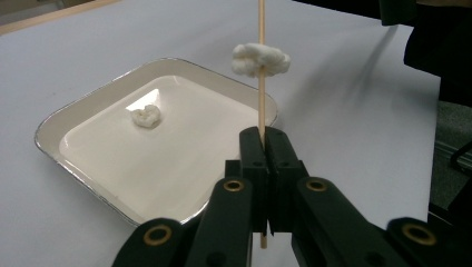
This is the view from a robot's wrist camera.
The shallow white tray at pixel (151, 169) is the target; the vertical direction the white marshmallow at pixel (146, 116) needs to travel in the image is down.
With the camera unmoved, the horizontal direction the white marshmallow must move in to be centred is right.
The direction the shallow white tray at pixel (151, 169) must move sideways to be horizontally centred in the image is right.
